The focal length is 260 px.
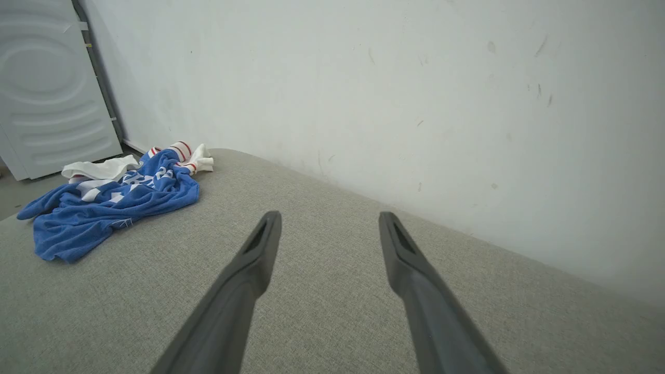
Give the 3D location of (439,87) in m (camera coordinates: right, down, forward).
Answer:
(0.186, -0.168, 0.436)

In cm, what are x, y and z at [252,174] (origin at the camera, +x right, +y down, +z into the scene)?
(-15.5, -2.1, 51.5)

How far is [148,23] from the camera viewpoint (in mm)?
909

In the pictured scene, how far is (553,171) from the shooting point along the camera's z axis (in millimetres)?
384

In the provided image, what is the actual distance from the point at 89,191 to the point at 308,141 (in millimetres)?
442

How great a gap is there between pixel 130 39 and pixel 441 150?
130.0 centimetres

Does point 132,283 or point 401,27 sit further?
point 401,27

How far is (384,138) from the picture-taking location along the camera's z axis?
0.537 m

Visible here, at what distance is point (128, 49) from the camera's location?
108.3 centimetres

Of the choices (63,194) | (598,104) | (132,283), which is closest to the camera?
(132,283)

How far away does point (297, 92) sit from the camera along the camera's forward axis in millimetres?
628

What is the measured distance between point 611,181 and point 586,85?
0.139 m

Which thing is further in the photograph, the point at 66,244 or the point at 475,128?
the point at 475,128

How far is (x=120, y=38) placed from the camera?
43.26 inches

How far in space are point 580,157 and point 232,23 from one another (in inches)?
31.04

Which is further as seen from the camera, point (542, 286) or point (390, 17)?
point (390, 17)

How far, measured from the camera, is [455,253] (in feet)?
1.120

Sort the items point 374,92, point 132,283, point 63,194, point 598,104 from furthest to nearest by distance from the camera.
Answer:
point 374,92 > point 63,194 > point 598,104 > point 132,283

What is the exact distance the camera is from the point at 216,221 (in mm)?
362

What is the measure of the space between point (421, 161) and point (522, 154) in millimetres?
165

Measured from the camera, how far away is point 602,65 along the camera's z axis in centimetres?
30.8

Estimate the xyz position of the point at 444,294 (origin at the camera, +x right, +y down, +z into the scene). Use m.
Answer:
(0.031, 0.030, 0.069)

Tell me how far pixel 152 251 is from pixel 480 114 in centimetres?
51.1
